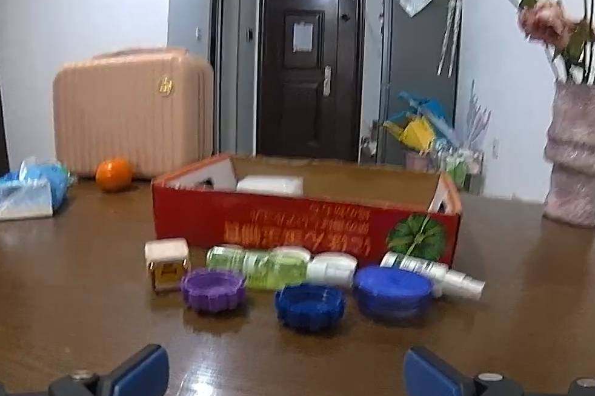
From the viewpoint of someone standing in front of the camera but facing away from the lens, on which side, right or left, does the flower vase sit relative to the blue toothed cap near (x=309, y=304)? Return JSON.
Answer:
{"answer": "right"}
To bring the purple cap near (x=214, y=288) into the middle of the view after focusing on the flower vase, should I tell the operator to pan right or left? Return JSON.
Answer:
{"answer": "left"}
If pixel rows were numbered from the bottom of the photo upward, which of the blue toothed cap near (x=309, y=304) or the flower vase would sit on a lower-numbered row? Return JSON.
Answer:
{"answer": "the blue toothed cap"}
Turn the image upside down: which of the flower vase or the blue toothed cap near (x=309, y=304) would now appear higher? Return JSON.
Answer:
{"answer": "the blue toothed cap"}
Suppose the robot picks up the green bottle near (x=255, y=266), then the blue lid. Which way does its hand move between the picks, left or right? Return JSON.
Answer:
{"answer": "right"}
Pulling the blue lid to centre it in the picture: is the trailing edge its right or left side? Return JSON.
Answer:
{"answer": "right"}
